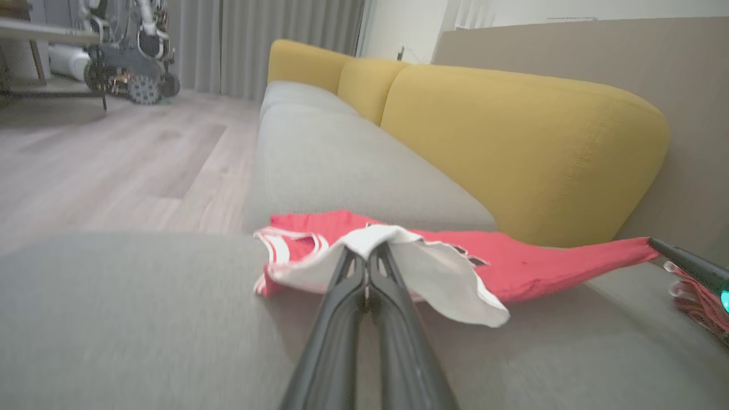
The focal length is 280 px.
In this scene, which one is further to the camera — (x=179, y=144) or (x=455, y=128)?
(x=179, y=144)

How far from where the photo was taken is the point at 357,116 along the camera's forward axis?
4.897ft

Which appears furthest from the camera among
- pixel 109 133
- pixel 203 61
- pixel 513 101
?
pixel 203 61

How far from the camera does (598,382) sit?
9.06 inches

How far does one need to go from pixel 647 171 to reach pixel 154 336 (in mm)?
929

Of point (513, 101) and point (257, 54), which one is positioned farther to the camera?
point (257, 54)

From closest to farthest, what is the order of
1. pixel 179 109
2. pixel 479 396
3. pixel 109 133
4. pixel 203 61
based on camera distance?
1. pixel 479 396
2. pixel 109 133
3. pixel 179 109
4. pixel 203 61

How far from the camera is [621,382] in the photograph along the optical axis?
234 millimetres

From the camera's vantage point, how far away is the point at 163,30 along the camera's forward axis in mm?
2064

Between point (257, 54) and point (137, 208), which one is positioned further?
point (257, 54)

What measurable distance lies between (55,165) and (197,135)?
2.525 ft

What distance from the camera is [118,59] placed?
202.8 cm

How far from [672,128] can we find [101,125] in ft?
7.88

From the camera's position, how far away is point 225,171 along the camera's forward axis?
1.35m

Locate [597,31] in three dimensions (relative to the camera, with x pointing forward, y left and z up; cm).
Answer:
(80.8, -71.4, 56.9)

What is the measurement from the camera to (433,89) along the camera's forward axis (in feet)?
3.54

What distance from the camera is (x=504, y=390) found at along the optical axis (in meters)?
0.21

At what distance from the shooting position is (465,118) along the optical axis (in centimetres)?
88.8

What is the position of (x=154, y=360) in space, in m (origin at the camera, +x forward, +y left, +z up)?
(0.178, 0.139, -0.095)

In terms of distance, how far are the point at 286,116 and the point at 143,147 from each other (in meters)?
0.86

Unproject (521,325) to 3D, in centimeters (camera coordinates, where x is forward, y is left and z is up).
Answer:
(27.6, -15.8, -10.9)

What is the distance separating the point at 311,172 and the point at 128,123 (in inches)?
68.07

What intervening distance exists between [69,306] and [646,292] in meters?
0.69
